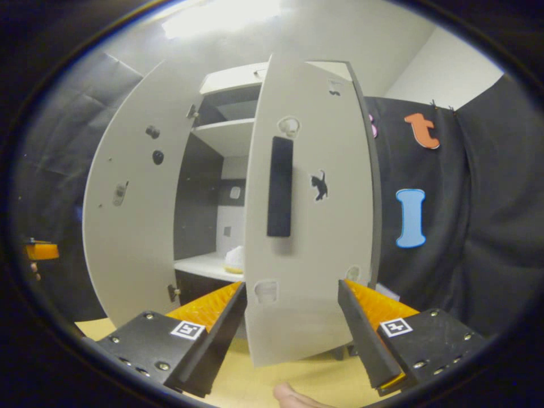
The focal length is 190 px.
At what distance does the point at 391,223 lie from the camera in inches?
28.42

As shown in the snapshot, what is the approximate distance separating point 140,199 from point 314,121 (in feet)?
1.386

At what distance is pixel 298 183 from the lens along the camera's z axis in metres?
0.311

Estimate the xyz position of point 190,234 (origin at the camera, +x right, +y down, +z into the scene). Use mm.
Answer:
(-274, 114, 555)

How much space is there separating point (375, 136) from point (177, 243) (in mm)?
1030

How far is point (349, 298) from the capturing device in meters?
0.106

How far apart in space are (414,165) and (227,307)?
101.3cm

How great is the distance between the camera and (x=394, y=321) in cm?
5.8

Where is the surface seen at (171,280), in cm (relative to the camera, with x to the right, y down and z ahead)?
(-29.1, 24.1, 41.5)

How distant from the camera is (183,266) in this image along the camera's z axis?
0.431 m

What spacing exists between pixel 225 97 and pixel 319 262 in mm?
654

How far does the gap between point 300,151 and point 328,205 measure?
12.5cm

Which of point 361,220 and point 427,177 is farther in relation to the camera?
point 427,177

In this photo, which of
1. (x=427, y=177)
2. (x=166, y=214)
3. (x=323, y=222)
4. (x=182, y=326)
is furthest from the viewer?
(x=427, y=177)

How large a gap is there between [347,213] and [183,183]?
0.464 m

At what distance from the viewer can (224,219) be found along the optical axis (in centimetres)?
73.2

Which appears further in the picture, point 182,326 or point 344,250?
point 344,250

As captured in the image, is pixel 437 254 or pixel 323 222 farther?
pixel 437 254

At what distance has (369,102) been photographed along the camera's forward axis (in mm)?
810

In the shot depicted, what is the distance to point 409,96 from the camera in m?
1.093

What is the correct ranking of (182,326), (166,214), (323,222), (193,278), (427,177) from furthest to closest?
1. (427,177)
2. (193,278)
3. (166,214)
4. (323,222)
5. (182,326)

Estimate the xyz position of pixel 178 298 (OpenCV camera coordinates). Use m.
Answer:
(-0.291, 0.315, 0.424)

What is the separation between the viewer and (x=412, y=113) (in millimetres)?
710
